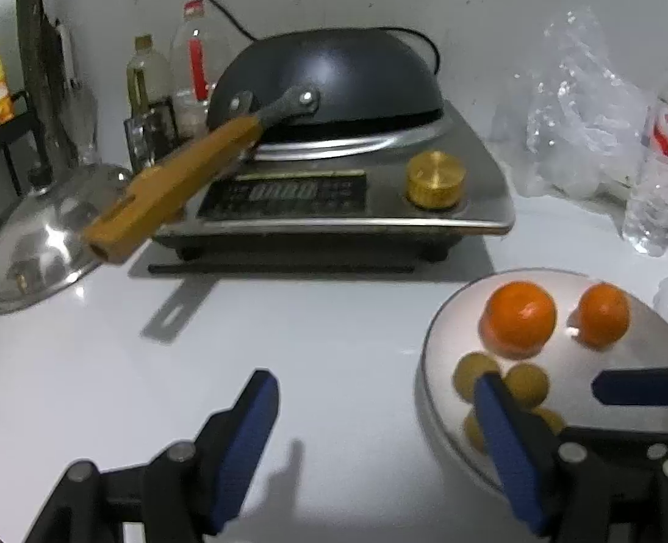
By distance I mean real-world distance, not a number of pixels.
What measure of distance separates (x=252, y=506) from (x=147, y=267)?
0.254 metres

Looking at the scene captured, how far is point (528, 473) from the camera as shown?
0.213 feet

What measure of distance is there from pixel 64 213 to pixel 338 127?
357 millimetres

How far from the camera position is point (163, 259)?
34.6 cm

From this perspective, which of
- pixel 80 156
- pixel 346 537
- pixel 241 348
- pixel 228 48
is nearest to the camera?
pixel 346 537

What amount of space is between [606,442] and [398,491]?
9.8 cm

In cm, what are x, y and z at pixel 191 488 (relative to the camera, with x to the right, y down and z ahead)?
(-3.3, 4.7, 6.8)

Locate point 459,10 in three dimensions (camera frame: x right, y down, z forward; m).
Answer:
(0.193, -0.435, 0.481)

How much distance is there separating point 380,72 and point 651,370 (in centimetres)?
35.1

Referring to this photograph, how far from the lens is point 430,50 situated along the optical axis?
534 millimetres

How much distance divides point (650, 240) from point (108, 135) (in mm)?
992

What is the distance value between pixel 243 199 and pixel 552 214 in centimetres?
32.6

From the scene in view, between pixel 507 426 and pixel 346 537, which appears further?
pixel 346 537

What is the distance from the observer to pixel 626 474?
57 millimetres

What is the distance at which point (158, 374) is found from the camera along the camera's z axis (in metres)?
0.228

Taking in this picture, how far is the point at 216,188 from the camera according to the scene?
0.931 ft

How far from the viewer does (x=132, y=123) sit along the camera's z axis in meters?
0.497

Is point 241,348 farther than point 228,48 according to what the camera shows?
No

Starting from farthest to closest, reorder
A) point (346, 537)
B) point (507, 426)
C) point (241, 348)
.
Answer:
point (241, 348) → point (346, 537) → point (507, 426)

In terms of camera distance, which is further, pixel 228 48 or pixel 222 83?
pixel 228 48

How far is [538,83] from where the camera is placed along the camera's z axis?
357 mm

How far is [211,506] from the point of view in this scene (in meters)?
0.064

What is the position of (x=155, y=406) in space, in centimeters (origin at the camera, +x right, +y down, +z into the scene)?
(-11.4, 8.3, 20.6)
